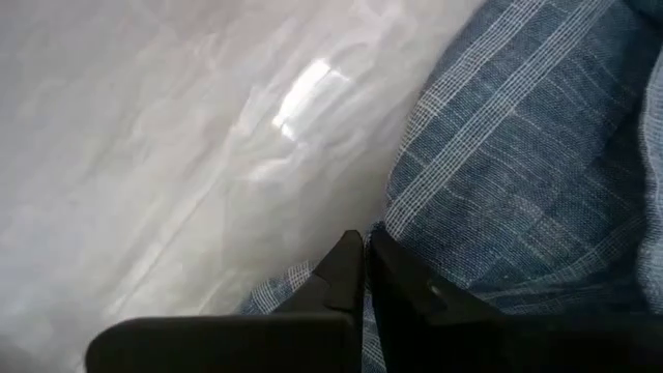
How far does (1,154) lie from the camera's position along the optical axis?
134mm

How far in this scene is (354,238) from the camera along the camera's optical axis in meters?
0.099

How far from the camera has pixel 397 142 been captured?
0.433 ft

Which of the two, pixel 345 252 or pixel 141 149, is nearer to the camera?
pixel 345 252

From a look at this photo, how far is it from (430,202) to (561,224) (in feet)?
0.172

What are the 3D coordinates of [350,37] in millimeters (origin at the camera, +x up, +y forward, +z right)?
(59, 129, 6)

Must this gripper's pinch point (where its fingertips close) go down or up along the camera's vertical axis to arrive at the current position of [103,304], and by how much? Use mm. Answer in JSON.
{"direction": "down", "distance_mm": 29}

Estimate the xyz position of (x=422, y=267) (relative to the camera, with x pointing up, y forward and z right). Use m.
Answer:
(-0.018, 0.078, 0.020)

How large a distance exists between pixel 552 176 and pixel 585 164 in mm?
14

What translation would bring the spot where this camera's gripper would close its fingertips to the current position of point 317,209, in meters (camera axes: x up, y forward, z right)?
(0.011, 0.025, -0.017)

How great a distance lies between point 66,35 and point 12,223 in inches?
3.11

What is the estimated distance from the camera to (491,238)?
120mm

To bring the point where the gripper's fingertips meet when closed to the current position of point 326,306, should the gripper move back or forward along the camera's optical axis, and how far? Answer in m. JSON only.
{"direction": "back", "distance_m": 0.049}

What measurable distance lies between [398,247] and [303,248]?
0.054 m

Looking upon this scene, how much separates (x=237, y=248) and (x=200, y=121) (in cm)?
5.3

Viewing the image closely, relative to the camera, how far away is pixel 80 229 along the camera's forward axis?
0.448 ft

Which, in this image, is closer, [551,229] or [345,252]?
[345,252]

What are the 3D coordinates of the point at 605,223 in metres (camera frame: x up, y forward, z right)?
(-0.012, 0.122, 0.099)

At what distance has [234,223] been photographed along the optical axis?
5.37 inches

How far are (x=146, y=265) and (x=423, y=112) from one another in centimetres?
12.5

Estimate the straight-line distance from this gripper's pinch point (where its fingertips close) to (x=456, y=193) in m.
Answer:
0.038

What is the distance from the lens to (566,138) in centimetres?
12.2

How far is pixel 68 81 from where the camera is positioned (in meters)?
0.130

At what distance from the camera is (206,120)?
133 millimetres
